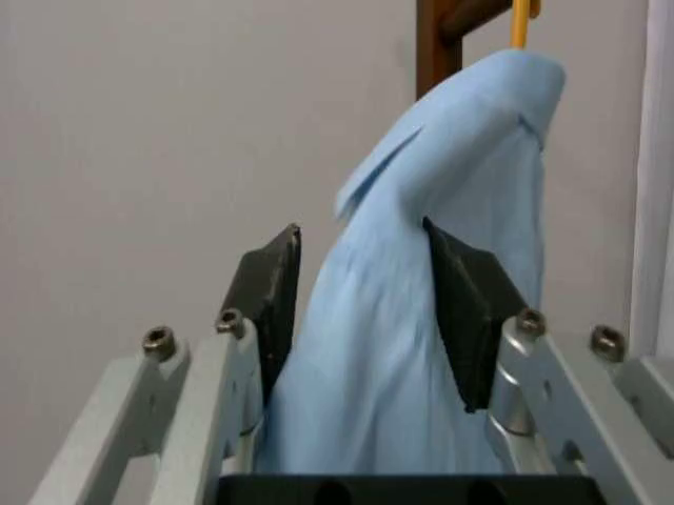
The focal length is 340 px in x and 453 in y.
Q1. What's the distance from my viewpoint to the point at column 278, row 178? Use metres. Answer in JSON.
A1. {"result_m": 0.480}

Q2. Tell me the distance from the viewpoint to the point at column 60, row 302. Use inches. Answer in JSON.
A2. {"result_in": 18.0}

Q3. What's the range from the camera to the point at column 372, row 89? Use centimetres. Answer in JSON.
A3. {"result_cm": 48.2}

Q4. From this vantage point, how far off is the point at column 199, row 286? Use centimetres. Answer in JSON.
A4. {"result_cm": 47.9}

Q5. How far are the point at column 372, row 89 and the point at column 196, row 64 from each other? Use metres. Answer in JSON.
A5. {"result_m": 0.240}

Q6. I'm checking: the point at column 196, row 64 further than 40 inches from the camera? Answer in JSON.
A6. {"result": false}

